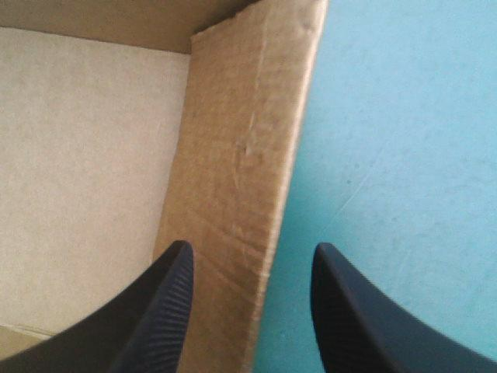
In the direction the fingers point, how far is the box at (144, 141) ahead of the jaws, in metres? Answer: Roughly 0.111 metres.
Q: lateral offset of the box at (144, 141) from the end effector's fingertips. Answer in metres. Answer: Left by 0.062 metres.
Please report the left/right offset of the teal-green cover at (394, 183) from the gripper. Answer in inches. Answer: Right by 3.1 inches.
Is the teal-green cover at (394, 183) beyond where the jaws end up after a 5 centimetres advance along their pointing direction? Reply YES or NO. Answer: YES.
